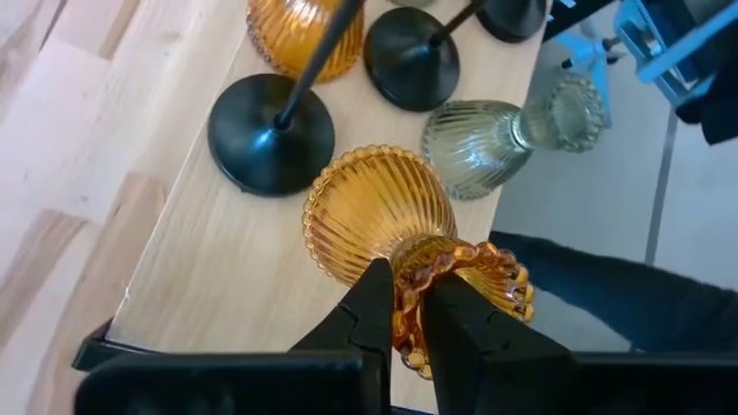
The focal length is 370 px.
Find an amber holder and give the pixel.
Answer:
(375, 213)

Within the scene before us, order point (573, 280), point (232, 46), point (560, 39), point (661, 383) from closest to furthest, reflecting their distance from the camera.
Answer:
point (661, 383) < point (232, 46) < point (573, 280) < point (560, 39)

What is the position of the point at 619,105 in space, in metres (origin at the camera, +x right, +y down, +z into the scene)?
(1.209, -0.515, 1.803)

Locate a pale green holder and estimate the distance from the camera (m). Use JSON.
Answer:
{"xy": [479, 145], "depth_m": 0.223}

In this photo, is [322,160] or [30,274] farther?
[30,274]

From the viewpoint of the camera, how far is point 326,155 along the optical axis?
0.695 feet

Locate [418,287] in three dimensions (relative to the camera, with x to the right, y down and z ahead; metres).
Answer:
(0.011, 0.019, 0.091)

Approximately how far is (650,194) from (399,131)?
6.990 ft

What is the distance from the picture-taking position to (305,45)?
0.198 metres

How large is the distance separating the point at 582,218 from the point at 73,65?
1.829 metres

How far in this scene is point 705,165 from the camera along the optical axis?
6.698 ft

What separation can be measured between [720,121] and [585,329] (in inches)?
37.71

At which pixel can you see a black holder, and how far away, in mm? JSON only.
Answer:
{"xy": [271, 131], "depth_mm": 186}

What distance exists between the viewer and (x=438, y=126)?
0.789 ft

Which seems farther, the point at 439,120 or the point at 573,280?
the point at 573,280

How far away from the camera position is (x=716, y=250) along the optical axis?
202.5 centimetres

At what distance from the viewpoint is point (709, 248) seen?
2004 millimetres

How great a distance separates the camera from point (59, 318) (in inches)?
11.25

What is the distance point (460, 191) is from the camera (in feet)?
0.816

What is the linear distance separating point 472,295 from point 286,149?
138 millimetres
